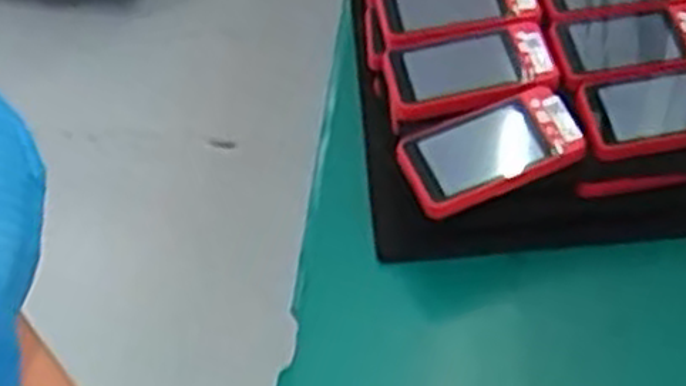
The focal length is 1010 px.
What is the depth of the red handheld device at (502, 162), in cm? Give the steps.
Endpoints: (407, 183), (577, 122)
True size ≈ 12.4 cm
Apparent size = √((577 − 407)² + (183 − 122)²) = 181 px
Distance from the camera = focal length × true size / apparent size = 1010 × 12.4 / 181 = 69.2 cm
